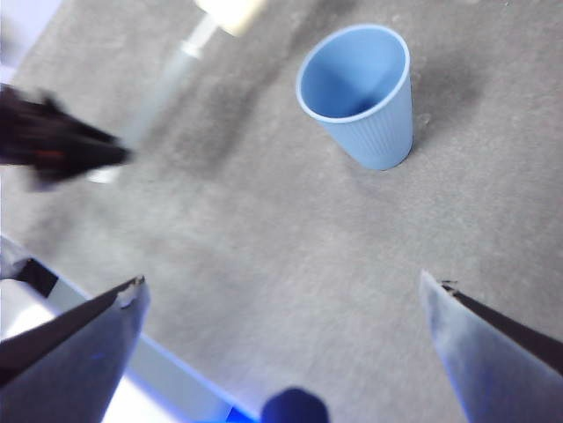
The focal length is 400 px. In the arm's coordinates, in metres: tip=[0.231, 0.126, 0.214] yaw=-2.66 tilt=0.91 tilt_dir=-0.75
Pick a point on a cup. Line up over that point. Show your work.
Cup: at (359, 92)
Where the gripper would land: (389, 359)
Gap right in the image ≈ 0.005 m, ignoring height (the point only appears left of the landing spot because of the viewpoint)
Gap up in the image ≈ 0.215 m
Image right, in the arm's axes = (cos(yaw), sin(yaw)) = (cos(-2.66), sin(-2.66)) = (-0.886, -0.463)
Image up, in the arm's axes = (-sin(yaw), cos(yaw)) = (0.463, -0.886)
Move = gap right × image right + gap up × image up = 0.005 × (-0.886, -0.463) + 0.215 × (0.463, -0.886) = (0.095, -0.193) m
New position = tip + move = (0.231, 0.126) + (0.095, -0.193) = (0.326, -0.067) m
Length of the move = √(0.095² + (-0.193)²) = 0.215 m
Lined up already (within 0.02 m)? 0.215 ≥ 0.02, so no
